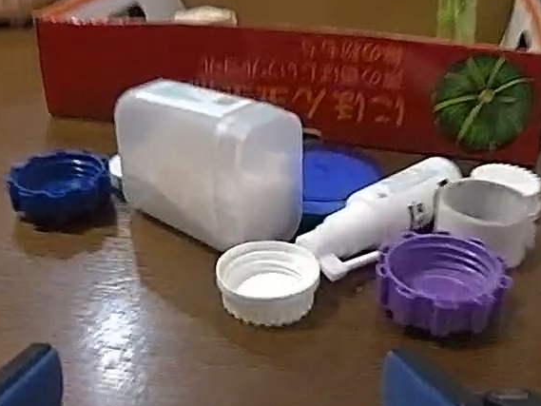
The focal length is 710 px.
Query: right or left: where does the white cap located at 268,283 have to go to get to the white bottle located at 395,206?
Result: Right.
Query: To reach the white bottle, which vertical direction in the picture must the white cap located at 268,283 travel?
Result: Up.
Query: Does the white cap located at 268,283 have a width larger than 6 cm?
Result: No.
